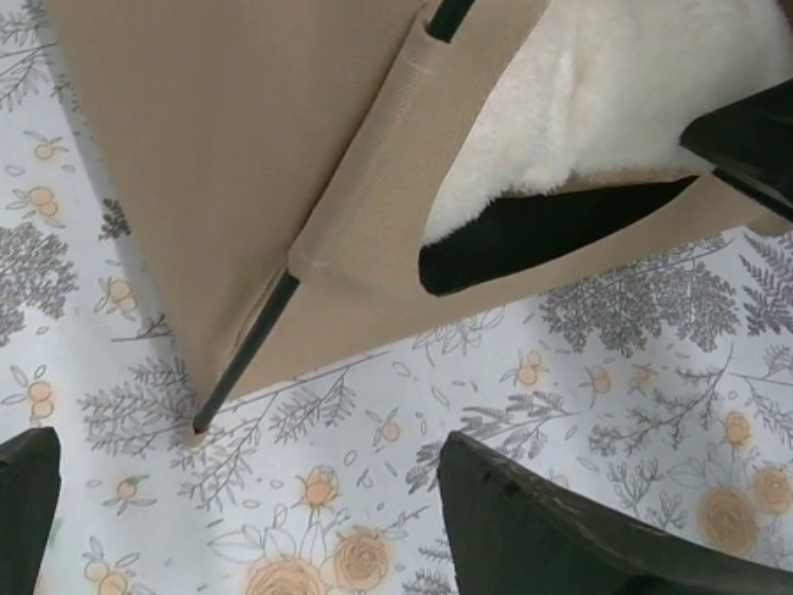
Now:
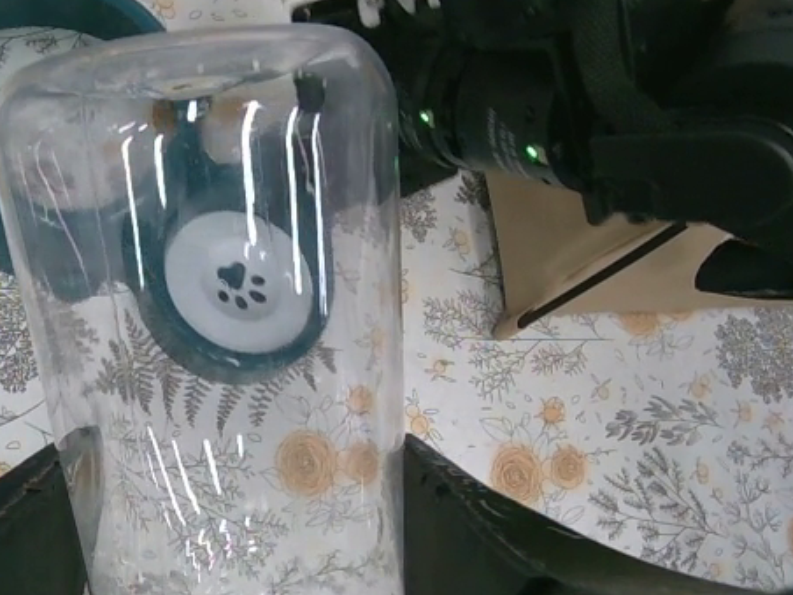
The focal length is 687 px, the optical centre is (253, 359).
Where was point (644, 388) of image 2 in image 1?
[450, 402]
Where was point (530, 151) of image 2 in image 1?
moved
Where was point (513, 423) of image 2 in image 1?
[261, 528]
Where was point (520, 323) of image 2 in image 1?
[208, 401]
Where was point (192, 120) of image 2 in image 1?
moved
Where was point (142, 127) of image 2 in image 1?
moved
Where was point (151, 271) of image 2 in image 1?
moved
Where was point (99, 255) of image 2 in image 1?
moved
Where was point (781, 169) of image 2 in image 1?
moved
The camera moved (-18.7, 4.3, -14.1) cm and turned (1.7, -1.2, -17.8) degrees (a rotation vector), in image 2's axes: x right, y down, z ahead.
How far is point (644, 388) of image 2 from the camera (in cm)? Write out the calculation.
Match in image 1: (450, 402)
Lens distortion: small
Without the rotation = (450, 402) rotated by (-1.7, 1.2, 17.8) degrees = (440, 484)
Parallax in x = 440 - 644 = -204 px
Pixels from centre = 440 - 253 = 187 px
Depth = (focal length * move right - pixels from centre * move ahead) / parallax = (687 * (-18.7) - 187 * (-14.1)) / (-204) = (-12846.9 - (-2636.7)) / (-204) = -10210.2 / (-204) = 50.1 cm
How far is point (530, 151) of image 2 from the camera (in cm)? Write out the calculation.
Match in image 1: it moved, so can't triangulate
Depth by eye ≈ 24.2 cm
